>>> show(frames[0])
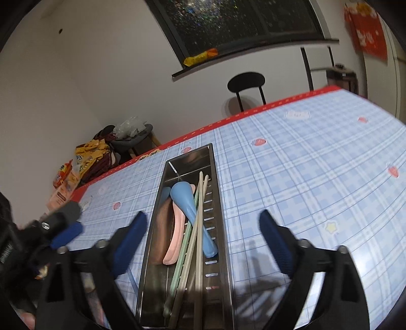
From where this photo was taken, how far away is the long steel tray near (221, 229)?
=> approximately 5.6 inches
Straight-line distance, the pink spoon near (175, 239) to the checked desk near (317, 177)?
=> approximately 8.4 inches
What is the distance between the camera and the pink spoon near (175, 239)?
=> approximately 7.6 inches
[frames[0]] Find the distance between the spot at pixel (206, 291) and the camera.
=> approximately 5.1 inches
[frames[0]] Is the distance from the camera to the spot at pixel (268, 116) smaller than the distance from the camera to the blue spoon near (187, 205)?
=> no
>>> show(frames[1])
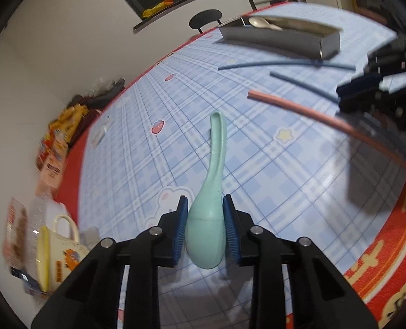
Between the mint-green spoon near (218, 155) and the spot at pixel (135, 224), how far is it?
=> approximately 4.8 inches
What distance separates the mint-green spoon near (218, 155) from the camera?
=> approximately 6.0 inches
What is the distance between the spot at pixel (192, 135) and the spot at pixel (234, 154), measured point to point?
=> approximately 2.5 inches
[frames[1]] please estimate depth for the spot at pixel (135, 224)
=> approximately 6.5 inches
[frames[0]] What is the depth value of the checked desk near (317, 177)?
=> approximately 6.8 inches
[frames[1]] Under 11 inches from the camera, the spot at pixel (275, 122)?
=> yes
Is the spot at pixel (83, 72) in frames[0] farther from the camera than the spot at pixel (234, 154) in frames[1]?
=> yes
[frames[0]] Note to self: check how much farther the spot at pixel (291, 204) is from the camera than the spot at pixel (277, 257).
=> approximately 3.6 inches
